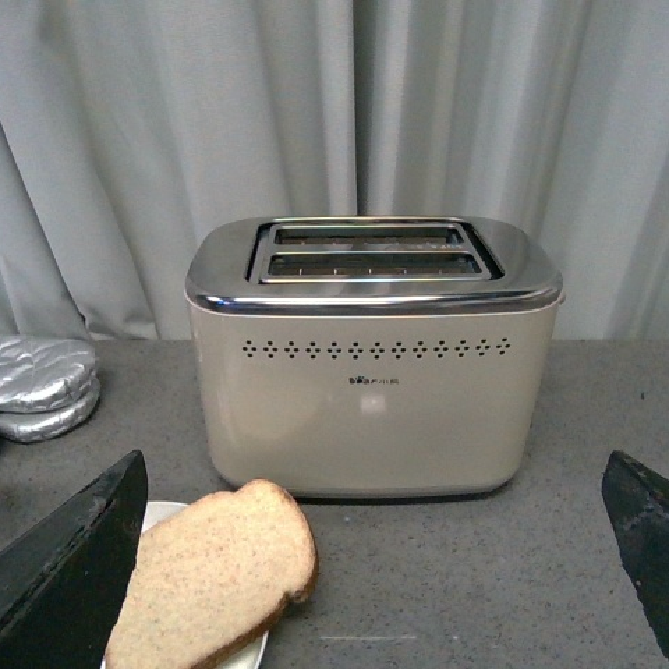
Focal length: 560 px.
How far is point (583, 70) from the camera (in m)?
0.547
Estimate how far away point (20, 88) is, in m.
0.486
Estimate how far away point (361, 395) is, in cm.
36.7
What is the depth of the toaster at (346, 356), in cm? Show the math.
Real span ≈ 23.3 cm
Edges: (197, 356), (545, 356)
Span in the image = 545 − 197 = 348 px
Distance = focal length × real span / span in the image = 560 × 23.3 / 348 = 37.5 cm
